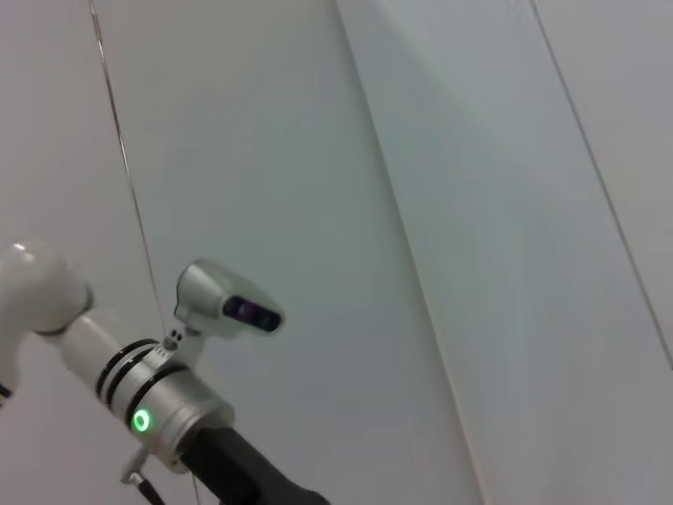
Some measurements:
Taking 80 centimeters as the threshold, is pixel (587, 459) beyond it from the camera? no
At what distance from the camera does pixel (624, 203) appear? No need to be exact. About 58 centimeters from the camera.
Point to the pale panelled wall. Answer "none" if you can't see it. (442, 158)
